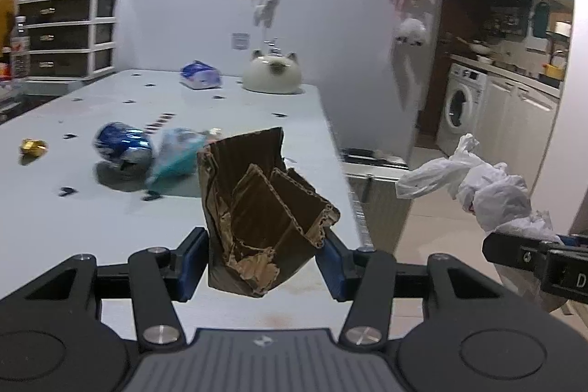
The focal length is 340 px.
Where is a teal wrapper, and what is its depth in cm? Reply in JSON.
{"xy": [176, 158], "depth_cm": 42.9}
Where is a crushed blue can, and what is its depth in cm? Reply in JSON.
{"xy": [123, 144], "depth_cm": 41.7}
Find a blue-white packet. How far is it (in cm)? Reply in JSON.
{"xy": [201, 75], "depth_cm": 95.1}
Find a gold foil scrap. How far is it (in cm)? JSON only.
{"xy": [33, 148], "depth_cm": 46.1}
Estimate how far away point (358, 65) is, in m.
1.130
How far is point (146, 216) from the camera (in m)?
0.370
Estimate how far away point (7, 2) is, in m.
1.047
